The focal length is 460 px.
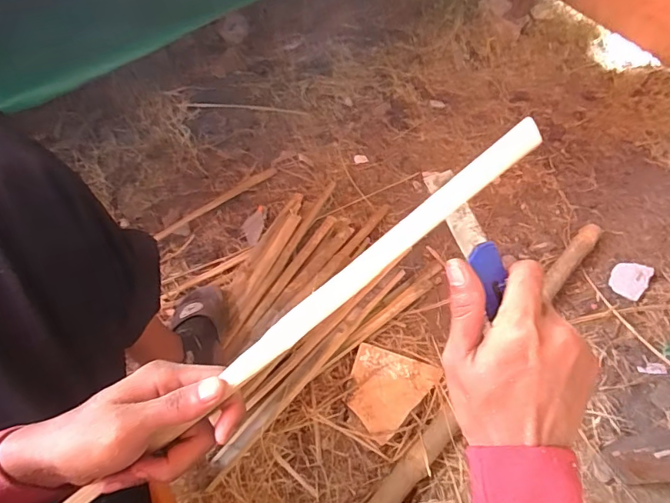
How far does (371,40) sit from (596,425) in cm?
106.5

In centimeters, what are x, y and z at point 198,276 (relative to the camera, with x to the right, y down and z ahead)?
(-26.9, 5.1, 91.4)

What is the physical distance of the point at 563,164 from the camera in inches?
43.44

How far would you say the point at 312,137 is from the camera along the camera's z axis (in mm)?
1106

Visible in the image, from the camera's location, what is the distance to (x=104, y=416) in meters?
0.26

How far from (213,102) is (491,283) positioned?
1.01 meters

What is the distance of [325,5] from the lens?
135.9 cm

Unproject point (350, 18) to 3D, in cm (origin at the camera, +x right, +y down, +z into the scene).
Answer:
(4.3, -65.5, 133.8)

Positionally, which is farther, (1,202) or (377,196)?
(377,196)

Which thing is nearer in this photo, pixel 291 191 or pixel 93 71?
pixel 93 71

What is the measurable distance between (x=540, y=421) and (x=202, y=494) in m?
0.57

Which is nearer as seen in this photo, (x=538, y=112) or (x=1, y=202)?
(x=1, y=202)

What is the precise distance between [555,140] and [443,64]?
363 millimetres

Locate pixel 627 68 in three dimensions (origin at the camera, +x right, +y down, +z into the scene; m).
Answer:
(0.815, -0.507, 1.322)

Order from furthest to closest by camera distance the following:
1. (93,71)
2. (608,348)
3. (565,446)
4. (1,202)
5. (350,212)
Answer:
(350,212)
(608,348)
(93,71)
(1,202)
(565,446)

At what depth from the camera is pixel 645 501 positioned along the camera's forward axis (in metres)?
0.72

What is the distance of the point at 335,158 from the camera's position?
1089 mm

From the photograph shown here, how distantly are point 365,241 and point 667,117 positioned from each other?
32.90 inches

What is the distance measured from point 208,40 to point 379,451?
103.9 centimetres

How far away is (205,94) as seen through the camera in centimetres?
113.8

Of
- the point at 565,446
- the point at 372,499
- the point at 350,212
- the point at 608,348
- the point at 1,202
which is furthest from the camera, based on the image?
the point at 350,212

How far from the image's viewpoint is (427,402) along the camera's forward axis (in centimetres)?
78.0

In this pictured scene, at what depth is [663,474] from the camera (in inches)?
25.48
